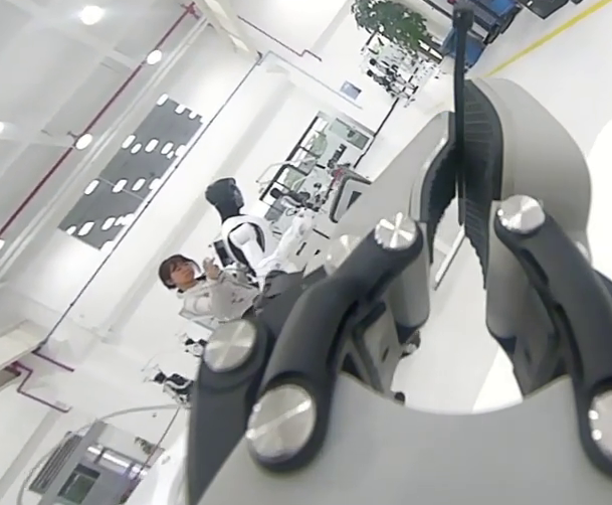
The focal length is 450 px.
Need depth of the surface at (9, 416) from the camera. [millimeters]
It's 7217 mm away.
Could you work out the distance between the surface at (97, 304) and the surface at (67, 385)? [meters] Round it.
My estimate is 0.91 m.
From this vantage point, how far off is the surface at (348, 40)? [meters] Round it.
Approximately 6.12 m.
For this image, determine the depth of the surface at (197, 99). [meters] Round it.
The camera is 6.91 m from the surface at (197, 99).
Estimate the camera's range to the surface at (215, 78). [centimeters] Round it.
The surface at (215, 78) sits about 685 cm away.
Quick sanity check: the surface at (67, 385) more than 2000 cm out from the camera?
No
